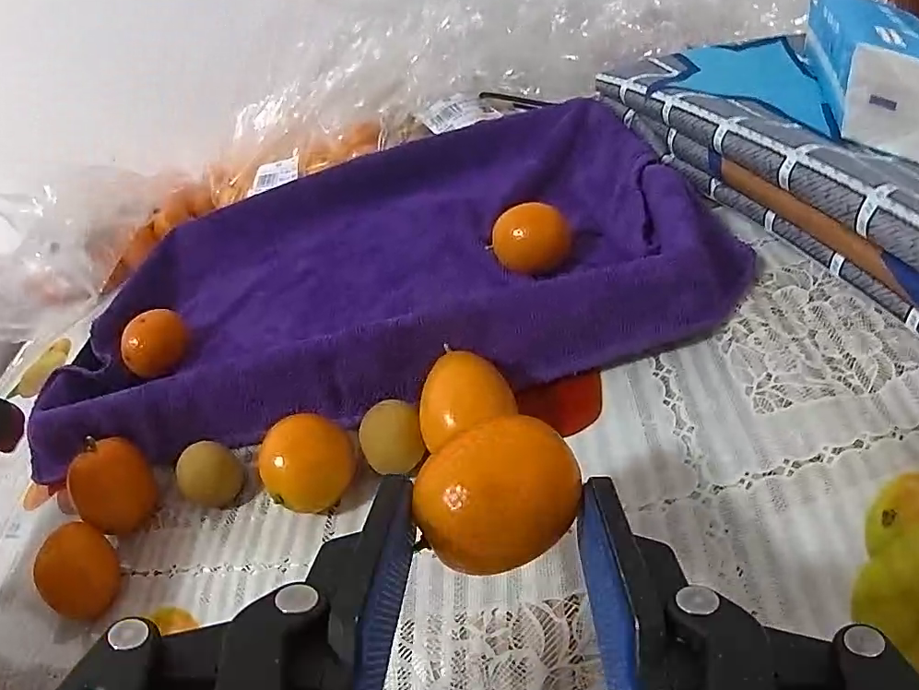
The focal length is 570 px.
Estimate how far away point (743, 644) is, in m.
0.063
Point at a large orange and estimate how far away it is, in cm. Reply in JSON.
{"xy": [496, 493], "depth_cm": 10.5}
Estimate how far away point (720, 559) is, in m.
0.138
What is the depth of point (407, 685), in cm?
13.2
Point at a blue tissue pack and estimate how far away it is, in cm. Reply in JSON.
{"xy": [901, 86], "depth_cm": 20.4}
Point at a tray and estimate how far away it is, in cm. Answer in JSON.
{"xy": [376, 266], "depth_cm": 30.4}
